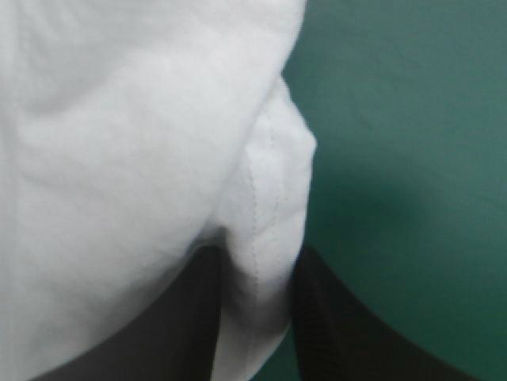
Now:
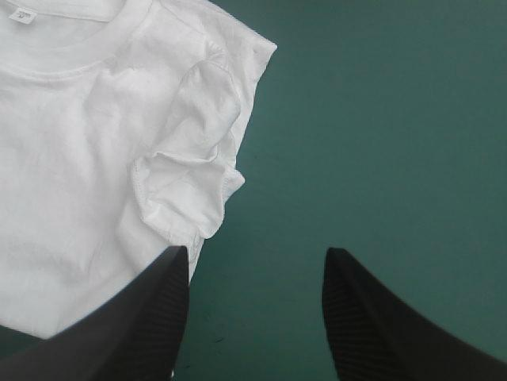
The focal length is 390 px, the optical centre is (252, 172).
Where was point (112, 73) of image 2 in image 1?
out of view
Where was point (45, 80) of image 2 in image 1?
out of view
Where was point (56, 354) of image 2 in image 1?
on the gripper
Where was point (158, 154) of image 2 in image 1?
out of view
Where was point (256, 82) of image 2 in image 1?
out of view
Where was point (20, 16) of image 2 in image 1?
out of view
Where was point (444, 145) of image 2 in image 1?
out of view
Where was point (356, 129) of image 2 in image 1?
out of view
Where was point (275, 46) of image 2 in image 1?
out of view
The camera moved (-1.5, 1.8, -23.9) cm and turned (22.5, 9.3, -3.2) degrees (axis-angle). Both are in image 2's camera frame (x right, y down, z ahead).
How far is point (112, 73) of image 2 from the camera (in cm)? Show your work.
In image 1: out of view, so can't triangulate
Estimated depth ≈ 32.0 cm
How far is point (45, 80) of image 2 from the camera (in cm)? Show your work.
In image 1: out of view, so can't triangulate
Estimated depth ≈ 31.0 cm
